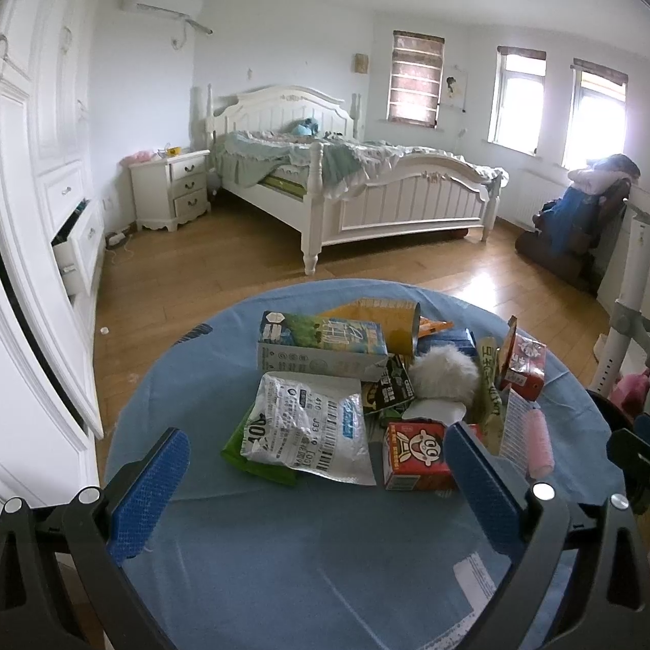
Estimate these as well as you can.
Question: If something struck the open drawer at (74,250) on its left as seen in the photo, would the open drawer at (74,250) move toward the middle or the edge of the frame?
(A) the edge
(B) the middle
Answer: B

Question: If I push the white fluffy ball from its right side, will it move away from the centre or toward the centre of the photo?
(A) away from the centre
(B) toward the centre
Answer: B

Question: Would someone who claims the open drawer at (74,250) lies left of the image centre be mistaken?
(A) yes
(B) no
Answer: B

